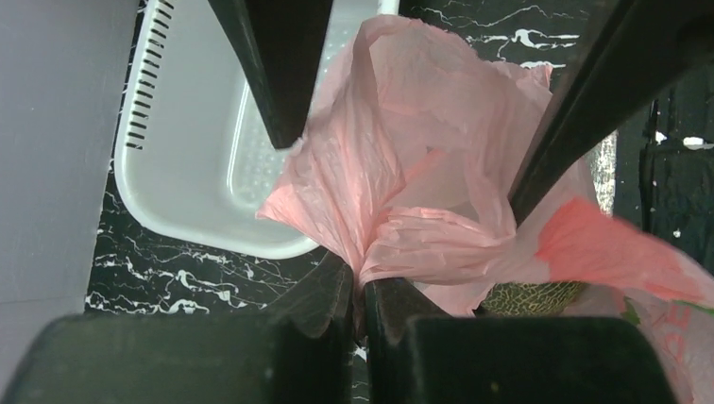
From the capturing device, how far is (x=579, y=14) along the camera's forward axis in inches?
17.13

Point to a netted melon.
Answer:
(538,296)

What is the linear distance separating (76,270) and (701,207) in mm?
795

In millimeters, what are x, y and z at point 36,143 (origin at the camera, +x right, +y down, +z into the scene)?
(-432, -78, 550)

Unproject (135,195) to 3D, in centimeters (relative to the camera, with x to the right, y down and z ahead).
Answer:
(-23.2, -0.7, 42.9)

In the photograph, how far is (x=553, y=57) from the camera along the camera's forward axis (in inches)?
17.30

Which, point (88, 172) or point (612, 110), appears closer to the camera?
point (612, 110)

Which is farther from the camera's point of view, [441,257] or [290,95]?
[290,95]

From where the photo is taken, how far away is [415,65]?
5.96 inches

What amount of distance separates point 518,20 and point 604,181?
20.5 centimetres

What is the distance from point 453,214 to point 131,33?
0.742 m

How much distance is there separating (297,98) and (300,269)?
1.319 feet

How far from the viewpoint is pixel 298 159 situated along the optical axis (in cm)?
12.2

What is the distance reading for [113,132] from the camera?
25.75 inches

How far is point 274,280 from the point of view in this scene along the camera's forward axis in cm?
52.5

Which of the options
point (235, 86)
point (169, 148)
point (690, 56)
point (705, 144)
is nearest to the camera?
point (690, 56)

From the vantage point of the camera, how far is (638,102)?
78 millimetres

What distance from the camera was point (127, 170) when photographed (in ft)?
1.432
